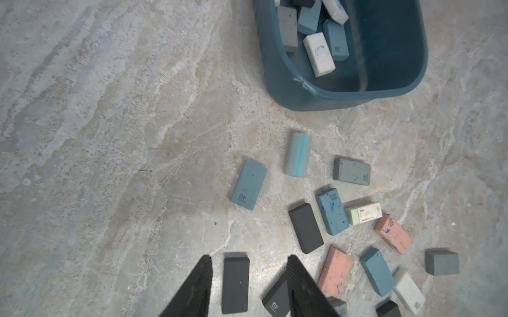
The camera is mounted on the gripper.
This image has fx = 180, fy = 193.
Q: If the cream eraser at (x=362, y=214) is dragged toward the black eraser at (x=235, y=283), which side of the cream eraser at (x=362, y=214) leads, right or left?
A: left
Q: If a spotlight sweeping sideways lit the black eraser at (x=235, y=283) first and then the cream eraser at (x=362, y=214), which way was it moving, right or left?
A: right
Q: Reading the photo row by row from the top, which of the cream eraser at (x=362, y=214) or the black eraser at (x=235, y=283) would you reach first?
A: the cream eraser
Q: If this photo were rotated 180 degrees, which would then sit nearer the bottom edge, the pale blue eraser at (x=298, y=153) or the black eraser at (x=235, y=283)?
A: the pale blue eraser
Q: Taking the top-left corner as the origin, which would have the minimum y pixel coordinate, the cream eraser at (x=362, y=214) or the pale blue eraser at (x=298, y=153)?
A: the pale blue eraser
